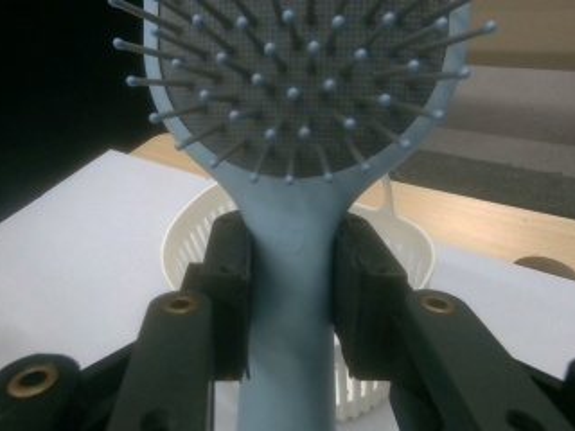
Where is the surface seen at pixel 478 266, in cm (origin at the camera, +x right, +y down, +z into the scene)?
(15.4, 4.2, 33.1)

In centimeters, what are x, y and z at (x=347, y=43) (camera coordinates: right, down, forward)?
(1.2, -3.4, 7.9)

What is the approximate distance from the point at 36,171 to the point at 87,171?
0.671 ft

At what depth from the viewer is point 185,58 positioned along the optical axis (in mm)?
81

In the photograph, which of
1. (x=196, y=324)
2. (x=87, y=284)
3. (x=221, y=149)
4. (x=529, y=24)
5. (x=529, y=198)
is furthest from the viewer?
(x=529, y=198)

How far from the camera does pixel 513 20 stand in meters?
1.289

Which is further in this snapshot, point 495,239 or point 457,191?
point 457,191

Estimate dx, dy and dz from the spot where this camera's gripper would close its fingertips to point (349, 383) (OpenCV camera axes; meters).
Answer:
(0.035, 0.087, 0.108)

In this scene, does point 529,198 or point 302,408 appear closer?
point 302,408

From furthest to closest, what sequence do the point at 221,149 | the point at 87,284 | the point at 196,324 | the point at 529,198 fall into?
the point at 529,198
the point at 87,284
the point at 221,149
the point at 196,324

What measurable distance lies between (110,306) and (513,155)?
1.637m

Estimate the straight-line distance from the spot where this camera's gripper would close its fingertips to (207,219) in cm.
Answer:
18.1

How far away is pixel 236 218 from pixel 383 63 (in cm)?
5.0

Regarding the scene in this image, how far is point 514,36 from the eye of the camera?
1.316m

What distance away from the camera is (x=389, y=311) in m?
0.077

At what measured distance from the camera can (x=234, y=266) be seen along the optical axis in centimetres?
7.6

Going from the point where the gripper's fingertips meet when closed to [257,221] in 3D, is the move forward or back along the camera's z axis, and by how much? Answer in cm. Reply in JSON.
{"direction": "back", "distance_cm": 2.3}

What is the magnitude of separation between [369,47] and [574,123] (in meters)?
2.013

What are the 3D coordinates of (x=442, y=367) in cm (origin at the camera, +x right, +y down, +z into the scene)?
(2.2, 2.2, 5.7)

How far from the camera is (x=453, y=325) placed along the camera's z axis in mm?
67

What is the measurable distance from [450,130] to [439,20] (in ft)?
6.056

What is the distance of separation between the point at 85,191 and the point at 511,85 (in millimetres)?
2105

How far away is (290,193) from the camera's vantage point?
8.7 cm

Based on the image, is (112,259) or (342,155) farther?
(112,259)

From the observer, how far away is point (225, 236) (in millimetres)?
90

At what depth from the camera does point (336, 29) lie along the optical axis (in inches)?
3.00

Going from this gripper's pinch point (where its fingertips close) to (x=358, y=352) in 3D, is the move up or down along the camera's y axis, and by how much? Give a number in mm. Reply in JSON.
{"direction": "down", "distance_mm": 21}
